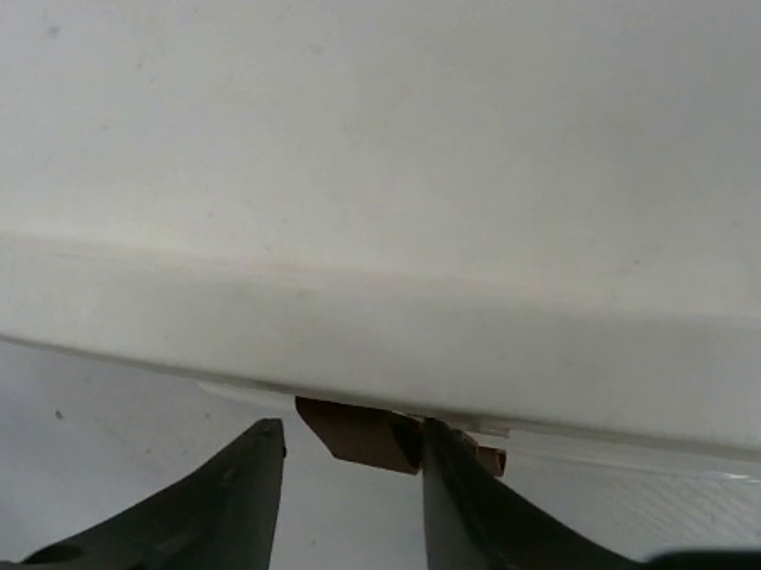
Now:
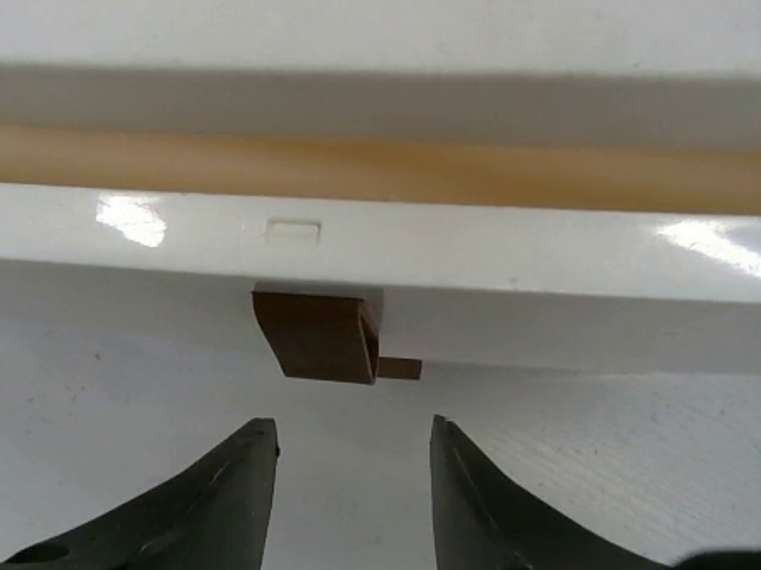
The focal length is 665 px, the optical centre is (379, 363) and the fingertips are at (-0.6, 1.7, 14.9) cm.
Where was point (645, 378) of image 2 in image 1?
[755, 487]
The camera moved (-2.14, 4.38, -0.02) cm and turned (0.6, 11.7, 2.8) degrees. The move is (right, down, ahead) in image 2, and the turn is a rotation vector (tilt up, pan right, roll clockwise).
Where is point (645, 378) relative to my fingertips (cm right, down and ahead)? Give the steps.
Same point in image 1: (755, 487)
Lens distortion: small
Without the rotation = (755, 487) rotated by (-0.6, -11.7, -2.8) degrees = (598, 469)
Parallax in y = 469 - 378 = 91 px
Pixels from centre = 469 - 363 = 106 px
Depth = (focal length × move down - pixels from centre × move ahead) / parallax = (665 × 4.38 - 106 × (-0.02)) / 91 = (2912.7 - (-2.12)) / 91 = 2914.82 / 91 = 32.0 cm
Right of the camera = (x - centre x) × depth / focal length = (645 - 379) × 32.0 / 665 = 12.8 cm
Down from the camera = (y - centre y) × depth / focal length = (378 - 363) × 32.0 / 665 = 0.7 cm
Offset = (right, down, depth) - fingertips = (12.8, 0.7, 32.0) - (-0.6, 1.7, 14.9) = (13.4, -1.0, 17.1) cm
If I closed now, would that point be between the fingertips? no
